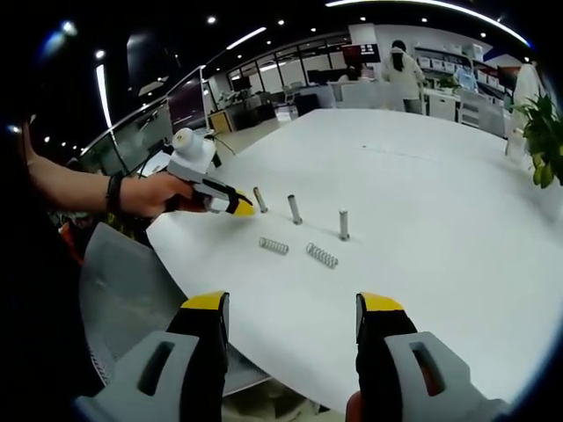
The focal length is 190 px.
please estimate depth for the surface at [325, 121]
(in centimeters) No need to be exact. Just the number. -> 82
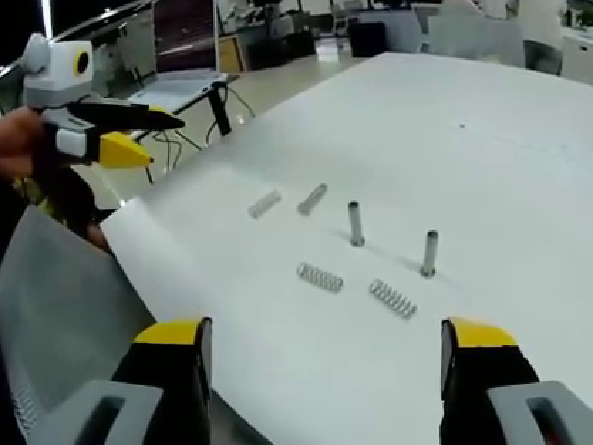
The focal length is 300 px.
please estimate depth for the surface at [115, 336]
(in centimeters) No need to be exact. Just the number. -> 33
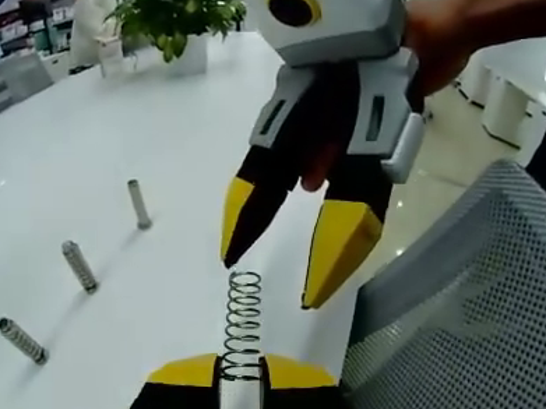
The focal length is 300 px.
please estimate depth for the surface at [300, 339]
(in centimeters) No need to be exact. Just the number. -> 21
